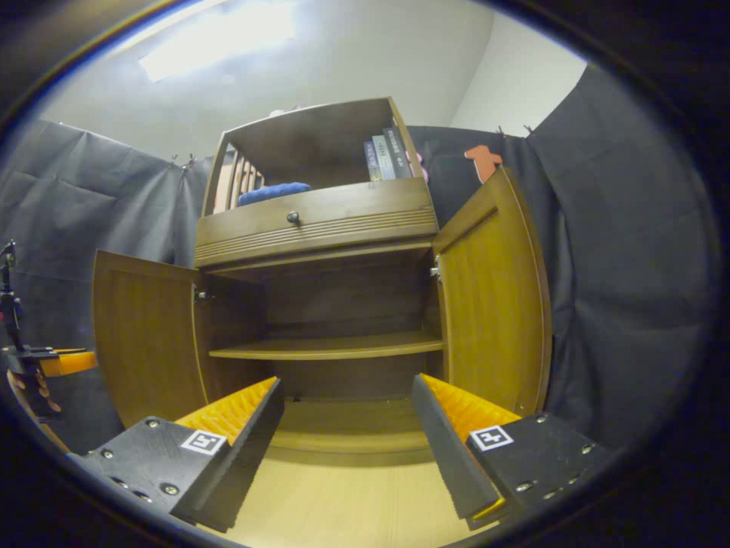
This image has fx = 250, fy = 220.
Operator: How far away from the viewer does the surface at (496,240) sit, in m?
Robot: roughly 0.231 m
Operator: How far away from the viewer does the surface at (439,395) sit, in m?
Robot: roughly 0.117 m
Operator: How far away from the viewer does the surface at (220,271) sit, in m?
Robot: roughly 0.512 m
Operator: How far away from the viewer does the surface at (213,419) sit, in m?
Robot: roughly 0.076 m
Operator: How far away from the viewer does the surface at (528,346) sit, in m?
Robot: roughly 0.179 m
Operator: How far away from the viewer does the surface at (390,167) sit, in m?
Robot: roughly 0.626 m
